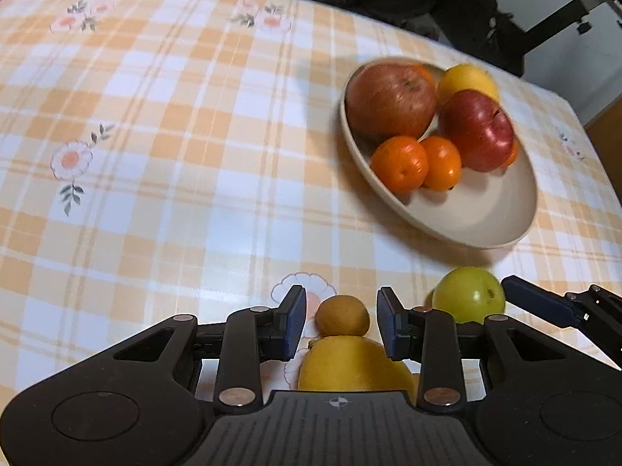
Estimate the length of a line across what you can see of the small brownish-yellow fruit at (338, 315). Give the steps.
Real size: about 2.9 cm
Edges: (315, 315), (368, 315)
Size in the image = 368 - 315 = 53 px
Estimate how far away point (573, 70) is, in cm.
105.9
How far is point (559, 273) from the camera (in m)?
0.284
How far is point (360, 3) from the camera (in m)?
1.249
